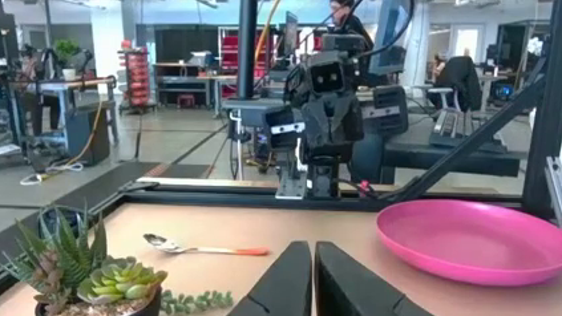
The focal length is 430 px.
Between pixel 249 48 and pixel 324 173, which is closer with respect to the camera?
pixel 324 173

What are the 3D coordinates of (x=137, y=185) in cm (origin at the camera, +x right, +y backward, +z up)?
(-29.0, -86.2, -5.6)

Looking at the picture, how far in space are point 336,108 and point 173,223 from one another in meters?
0.326

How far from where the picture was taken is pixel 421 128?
46.67 inches

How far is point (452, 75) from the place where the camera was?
477.8cm

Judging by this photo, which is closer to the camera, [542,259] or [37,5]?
[542,259]

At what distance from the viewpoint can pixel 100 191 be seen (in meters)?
3.498

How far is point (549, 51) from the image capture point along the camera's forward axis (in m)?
0.681

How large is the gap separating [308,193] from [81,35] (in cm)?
599.4

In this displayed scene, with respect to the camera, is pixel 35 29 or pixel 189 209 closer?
pixel 189 209

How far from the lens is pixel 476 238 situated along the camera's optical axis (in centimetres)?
65.0

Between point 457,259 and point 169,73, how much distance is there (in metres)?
5.919

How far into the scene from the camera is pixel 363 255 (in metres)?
0.588

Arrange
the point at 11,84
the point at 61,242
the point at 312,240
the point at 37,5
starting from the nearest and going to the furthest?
the point at 61,242 → the point at 312,240 → the point at 11,84 → the point at 37,5

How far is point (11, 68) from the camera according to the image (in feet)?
14.280

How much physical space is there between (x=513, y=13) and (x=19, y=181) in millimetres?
5653

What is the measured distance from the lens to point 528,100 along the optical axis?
27.63 inches

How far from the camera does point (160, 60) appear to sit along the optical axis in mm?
5961

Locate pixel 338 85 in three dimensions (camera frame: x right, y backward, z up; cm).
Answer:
(7.6, -58.8, 9.7)

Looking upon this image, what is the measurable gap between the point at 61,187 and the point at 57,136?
1225 millimetres

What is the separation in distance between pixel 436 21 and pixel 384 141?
15.708 ft

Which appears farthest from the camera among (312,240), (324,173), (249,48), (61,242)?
(249,48)

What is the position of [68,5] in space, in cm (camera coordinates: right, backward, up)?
(-280.9, -572.2, 200.2)
